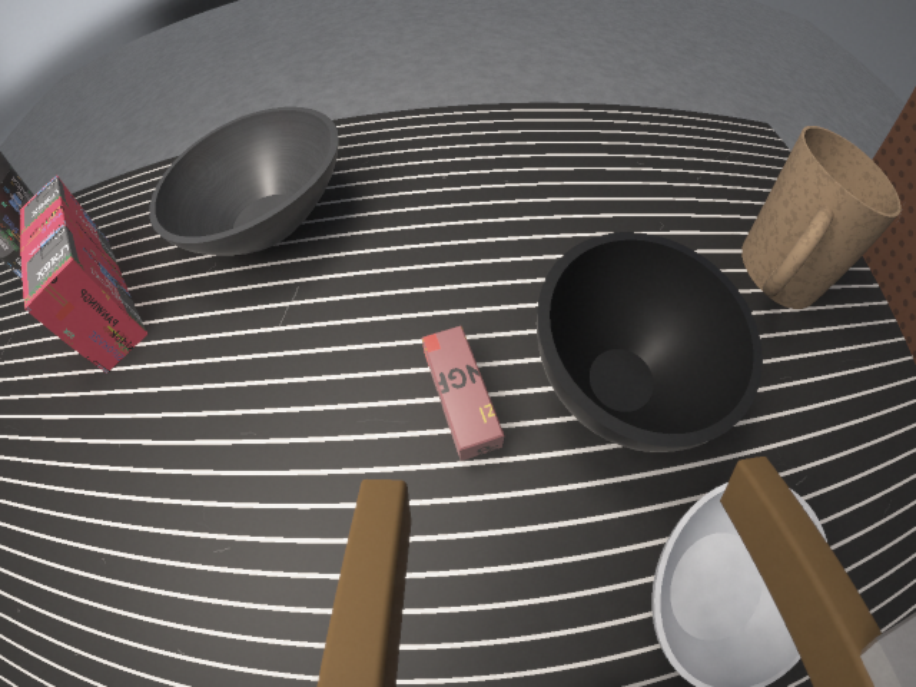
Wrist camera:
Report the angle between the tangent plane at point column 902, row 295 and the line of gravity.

approximately 0°

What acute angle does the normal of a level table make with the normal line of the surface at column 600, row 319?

approximately 51°

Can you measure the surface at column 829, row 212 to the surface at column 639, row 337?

approximately 5 inches

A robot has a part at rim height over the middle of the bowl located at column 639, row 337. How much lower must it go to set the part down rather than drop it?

approximately 2 inches

